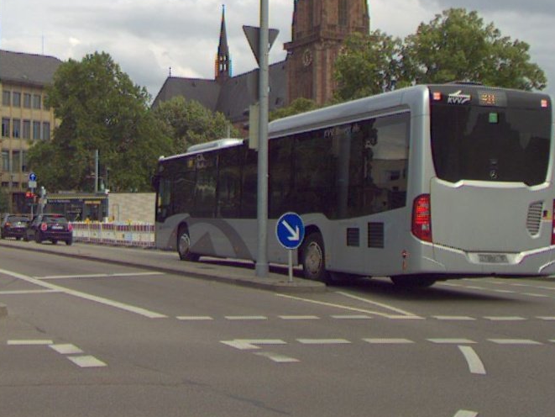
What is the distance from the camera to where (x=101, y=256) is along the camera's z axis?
2077 cm

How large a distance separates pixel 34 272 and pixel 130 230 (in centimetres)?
2195

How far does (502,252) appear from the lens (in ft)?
44.1

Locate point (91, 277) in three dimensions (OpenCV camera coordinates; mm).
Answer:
(-3474, 1248, 15295)

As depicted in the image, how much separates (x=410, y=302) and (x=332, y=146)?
5.31 metres

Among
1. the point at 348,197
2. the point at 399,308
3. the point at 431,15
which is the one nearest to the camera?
the point at 399,308

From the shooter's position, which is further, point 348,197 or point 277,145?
point 277,145

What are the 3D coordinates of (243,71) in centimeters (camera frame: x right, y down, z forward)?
(-66, -248, 1568)

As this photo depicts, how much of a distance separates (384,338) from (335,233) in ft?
19.6

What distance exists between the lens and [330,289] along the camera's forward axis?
13.6m

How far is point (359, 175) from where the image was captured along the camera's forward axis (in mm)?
14671

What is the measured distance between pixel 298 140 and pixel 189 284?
184 inches

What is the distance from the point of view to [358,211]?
1456 cm

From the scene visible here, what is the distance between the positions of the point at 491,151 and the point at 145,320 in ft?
21.2

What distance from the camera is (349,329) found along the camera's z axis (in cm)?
927

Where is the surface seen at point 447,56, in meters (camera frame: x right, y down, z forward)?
(14.87, -13.21, 79.83)

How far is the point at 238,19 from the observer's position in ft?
51.7

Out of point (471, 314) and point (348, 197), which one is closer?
point (471, 314)

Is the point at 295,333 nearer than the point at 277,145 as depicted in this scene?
Yes

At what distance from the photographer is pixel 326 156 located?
16064 millimetres

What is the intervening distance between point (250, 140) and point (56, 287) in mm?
4913

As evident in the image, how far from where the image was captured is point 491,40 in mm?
78705

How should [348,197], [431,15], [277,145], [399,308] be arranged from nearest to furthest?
1. [399,308]
2. [348,197]
3. [277,145]
4. [431,15]
